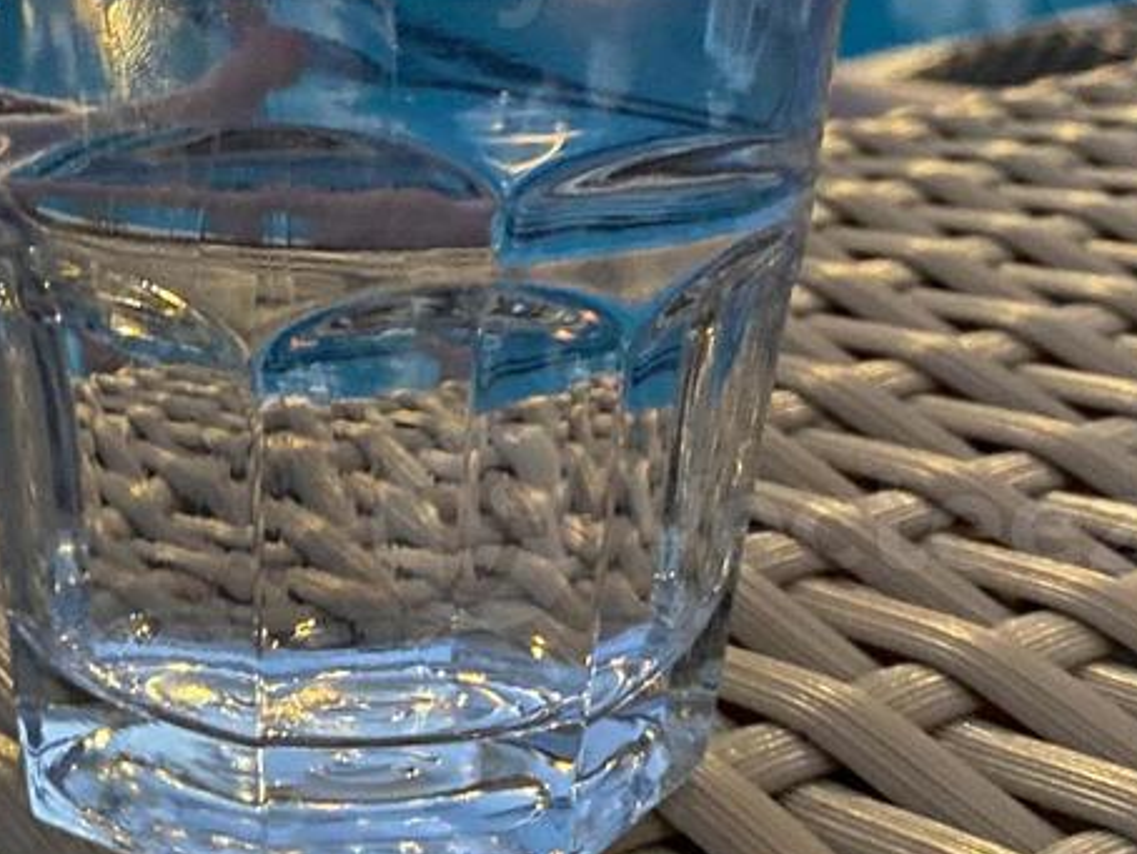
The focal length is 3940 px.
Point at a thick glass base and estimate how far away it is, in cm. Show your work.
Pixel: (364, 772)
Edges: (31, 780), (704, 747)
Size in the image = sqrt((704 - 31)**2 + (780 - 747)**2) = 674 px
Actual size ~ 5.5 cm
Distance = focal length * actual size / size in the image = 3940 * 5.5 / 674 = 32.2 cm
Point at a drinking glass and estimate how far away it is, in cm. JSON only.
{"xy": [364, 236], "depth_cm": 31.1}
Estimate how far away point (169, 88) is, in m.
0.31
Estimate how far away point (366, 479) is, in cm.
31.7
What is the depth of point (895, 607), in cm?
35.3
